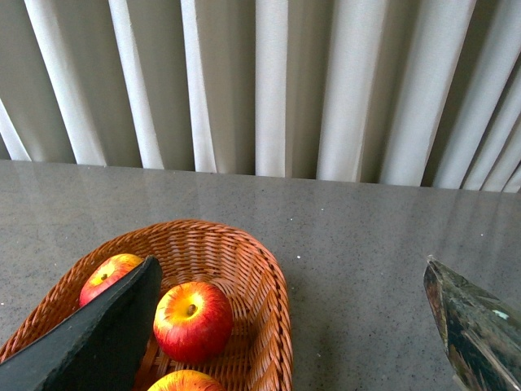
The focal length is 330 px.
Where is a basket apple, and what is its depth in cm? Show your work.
Location: (194, 315)
Opposite edges: (192, 282), (192, 363)
Span in pixels = 363 - 282 = 81 px
Actual span: about 6.9 cm
Distance from the camera = focal length * actual span / span in pixels = 330 * 6.9 / 81 = 28.1 cm
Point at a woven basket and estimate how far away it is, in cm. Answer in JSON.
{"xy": [194, 250], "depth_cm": 41.5}
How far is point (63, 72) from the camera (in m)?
0.600
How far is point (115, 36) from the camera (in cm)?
59.5
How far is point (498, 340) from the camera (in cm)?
7.0
